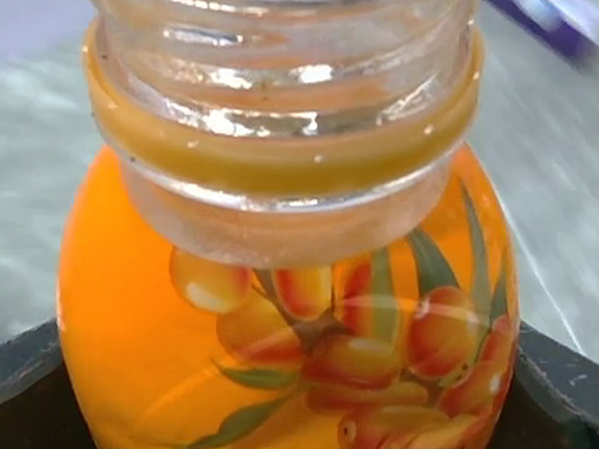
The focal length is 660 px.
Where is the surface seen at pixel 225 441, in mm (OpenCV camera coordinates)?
(-8, 23, 71)

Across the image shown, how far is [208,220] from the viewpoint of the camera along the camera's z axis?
0.06 metres

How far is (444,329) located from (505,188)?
52.2 centimetres

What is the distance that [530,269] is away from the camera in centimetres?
51.6

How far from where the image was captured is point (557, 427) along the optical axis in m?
0.07

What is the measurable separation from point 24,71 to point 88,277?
623 mm

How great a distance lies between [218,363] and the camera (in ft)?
0.22

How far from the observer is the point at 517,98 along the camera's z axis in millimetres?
631

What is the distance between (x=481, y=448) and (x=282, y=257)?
5.0 cm

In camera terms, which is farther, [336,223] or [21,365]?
[21,365]

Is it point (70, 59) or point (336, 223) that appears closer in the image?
point (336, 223)

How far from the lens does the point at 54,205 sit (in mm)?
541

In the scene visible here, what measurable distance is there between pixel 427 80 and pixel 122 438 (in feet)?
0.18

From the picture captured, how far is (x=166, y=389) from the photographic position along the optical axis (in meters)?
0.07

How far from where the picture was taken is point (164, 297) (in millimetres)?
67

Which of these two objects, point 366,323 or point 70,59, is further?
point 70,59

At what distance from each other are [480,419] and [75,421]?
5.9 centimetres

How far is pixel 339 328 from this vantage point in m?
0.07

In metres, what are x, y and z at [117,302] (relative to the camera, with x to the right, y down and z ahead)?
(-0.020, 0.008, 0.073)

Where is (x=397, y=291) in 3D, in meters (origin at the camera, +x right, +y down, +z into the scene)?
(0.010, 0.007, 0.066)

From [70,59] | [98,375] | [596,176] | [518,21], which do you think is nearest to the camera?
[98,375]

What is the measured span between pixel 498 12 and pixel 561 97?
0.14 m

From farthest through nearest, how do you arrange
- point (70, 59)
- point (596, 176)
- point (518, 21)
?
point (518, 21)
point (70, 59)
point (596, 176)
